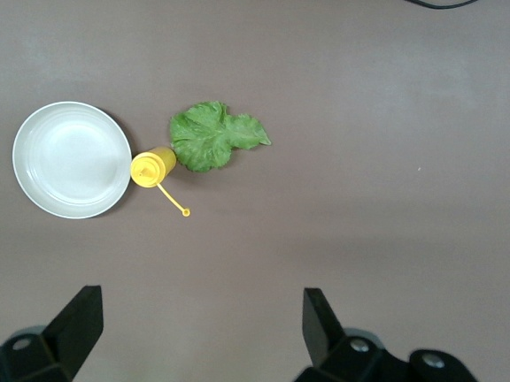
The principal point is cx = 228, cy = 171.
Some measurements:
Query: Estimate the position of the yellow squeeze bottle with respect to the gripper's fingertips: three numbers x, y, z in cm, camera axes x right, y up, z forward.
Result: [-9.1, 6.7, 28.5]
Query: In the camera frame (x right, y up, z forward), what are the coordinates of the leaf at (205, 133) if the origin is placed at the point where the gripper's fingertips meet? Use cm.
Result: [-2.8, 12.3, 41.8]
